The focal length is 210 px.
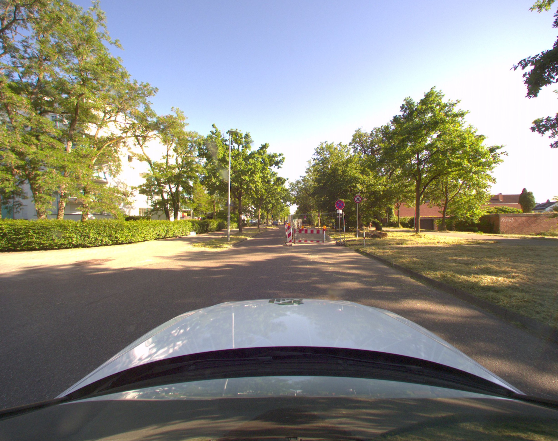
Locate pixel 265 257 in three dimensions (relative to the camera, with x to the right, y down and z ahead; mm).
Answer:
(-749, 1627, 9090)

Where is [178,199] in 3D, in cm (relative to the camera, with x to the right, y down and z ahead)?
(-1258, -234, 2517)

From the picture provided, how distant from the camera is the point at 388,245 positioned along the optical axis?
12459mm

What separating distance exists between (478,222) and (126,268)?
30.9 meters

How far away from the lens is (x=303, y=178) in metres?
40.8

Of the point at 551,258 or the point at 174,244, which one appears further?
the point at 174,244

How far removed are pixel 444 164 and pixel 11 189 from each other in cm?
3147

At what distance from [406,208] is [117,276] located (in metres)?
46.7

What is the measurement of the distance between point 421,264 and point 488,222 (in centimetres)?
2511

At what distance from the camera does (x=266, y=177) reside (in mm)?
24113

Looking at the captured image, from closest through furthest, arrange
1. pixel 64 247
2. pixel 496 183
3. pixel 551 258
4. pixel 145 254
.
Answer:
1. pixel 551 258
2. pixel 145 254
3. pixel 64 247
4. pixel 496 183

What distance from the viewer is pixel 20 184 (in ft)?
51.7

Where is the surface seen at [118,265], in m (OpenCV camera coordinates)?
(-6.32, 1.75, 8.01)

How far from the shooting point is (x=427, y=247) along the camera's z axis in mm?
10515

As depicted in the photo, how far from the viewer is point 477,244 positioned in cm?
1190

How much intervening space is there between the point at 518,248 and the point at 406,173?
9969 mm

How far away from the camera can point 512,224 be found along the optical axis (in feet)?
72.0

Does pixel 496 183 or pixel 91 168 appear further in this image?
pixel 496 183

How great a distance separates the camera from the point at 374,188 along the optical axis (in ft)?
70.7

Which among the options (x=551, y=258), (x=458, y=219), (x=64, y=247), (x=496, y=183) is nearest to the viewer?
(x=551, y=258)

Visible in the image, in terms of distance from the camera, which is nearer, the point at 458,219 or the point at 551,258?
the point at 551,258

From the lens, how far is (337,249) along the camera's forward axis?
11.1 meters

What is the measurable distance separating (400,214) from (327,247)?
36.7m
